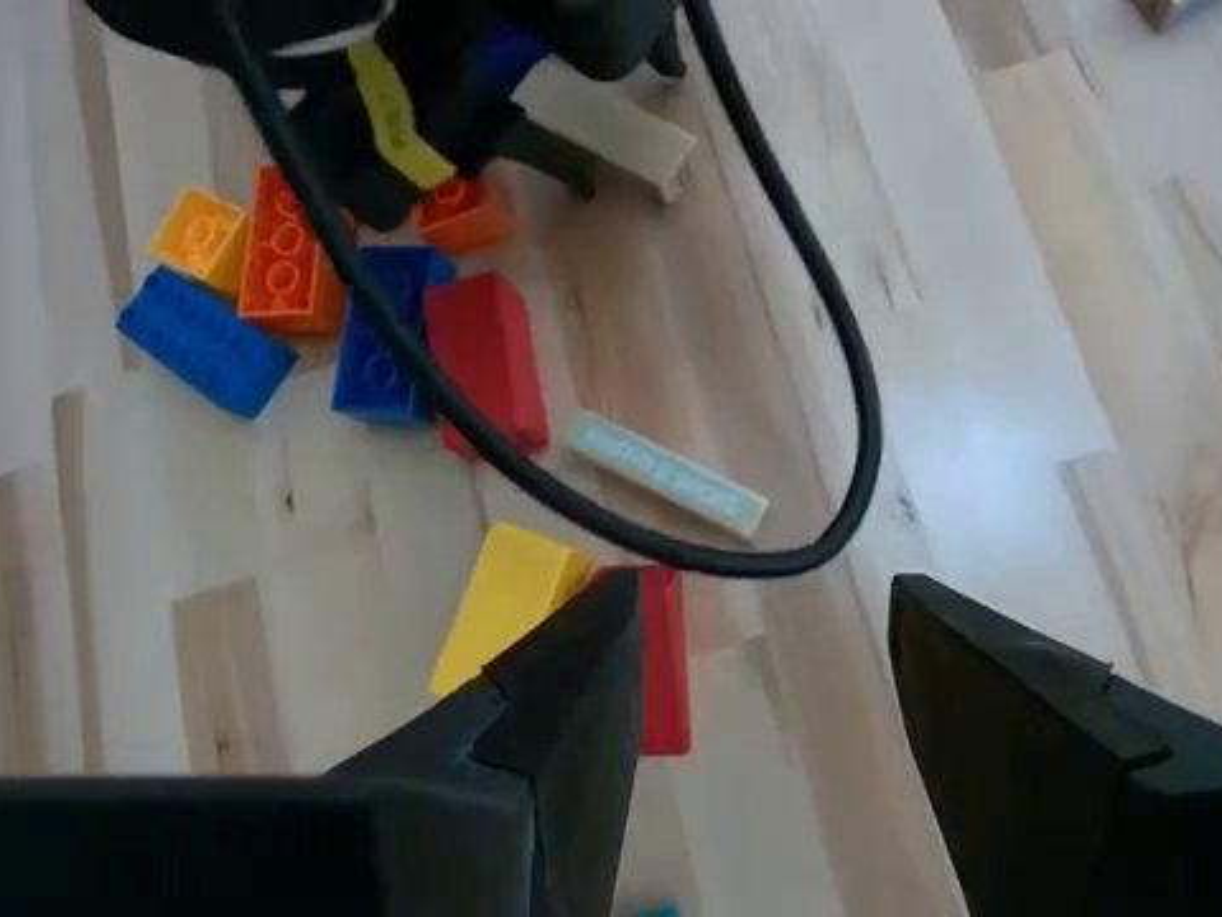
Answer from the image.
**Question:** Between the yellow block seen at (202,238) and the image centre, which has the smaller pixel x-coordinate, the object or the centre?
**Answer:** the object

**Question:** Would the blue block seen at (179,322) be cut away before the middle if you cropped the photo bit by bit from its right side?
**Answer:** no

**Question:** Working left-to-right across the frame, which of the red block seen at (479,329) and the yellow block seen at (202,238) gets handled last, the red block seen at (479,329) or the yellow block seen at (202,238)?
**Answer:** the red block

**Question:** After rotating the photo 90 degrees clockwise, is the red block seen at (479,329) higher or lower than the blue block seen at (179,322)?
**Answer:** lower

